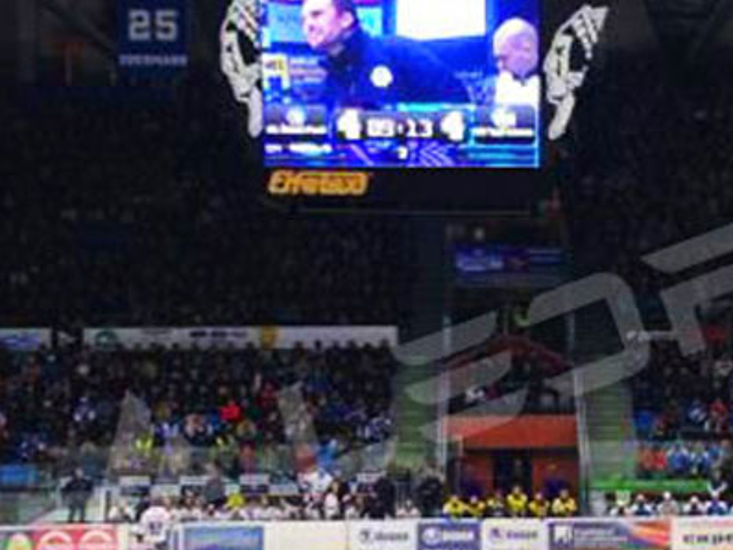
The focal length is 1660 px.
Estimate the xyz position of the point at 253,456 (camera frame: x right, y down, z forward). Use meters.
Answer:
(-2.18, 3.57, 33.00)

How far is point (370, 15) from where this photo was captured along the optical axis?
16767 millimetres

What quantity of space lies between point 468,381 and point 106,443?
8215 mm

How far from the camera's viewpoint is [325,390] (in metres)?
38.1

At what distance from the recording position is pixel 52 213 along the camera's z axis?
46.2 meters

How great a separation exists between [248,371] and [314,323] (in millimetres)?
3279

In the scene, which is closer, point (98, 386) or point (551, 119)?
point (551, 119)

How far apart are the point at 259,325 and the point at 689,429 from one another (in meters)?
11.2

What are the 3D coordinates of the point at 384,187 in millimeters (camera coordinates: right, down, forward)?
(191, -881, 16813)

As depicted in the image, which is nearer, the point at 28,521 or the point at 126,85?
the point at 28,521

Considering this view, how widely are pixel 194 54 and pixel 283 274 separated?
10.4 m

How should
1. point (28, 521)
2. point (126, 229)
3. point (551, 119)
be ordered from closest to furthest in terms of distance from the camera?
point (551, 119) < point (28, 521) < point (126, 229)

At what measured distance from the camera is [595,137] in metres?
47.5

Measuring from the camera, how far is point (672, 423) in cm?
3645

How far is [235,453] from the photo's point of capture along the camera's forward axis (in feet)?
109

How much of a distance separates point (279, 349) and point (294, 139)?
23.7 metres

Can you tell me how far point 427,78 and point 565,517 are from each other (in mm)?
16948

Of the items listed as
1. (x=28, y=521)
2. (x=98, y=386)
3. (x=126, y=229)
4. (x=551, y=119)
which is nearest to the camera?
(x=551, y=119)

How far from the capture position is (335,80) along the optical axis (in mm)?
16752

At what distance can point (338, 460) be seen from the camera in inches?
1334

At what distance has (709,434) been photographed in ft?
117

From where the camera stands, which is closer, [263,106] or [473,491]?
[263,106]

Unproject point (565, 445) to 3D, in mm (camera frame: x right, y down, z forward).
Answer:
(4535, 3904, 37665)
